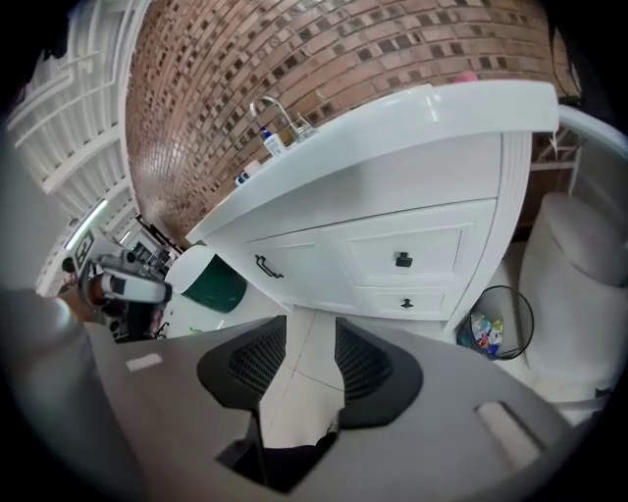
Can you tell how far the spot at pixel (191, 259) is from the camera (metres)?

Along the camera's viewing axis, the spot at pixel (191, 259) is 1.414m out.

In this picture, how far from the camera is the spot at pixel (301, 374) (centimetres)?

In this image, the depth of the spot at pixel (301, 374) is roughly 67.7cm.

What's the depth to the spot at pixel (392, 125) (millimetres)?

The z-distance from the camera to the spot at pixel (392, 125) is 108mm.

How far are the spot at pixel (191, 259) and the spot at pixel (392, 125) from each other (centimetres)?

Between the spot at pixel (191, 259) and the spot at pixel (392, 125), the distance is 198.2cm.

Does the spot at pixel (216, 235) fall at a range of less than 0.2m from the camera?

no

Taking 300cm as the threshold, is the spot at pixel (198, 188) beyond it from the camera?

no

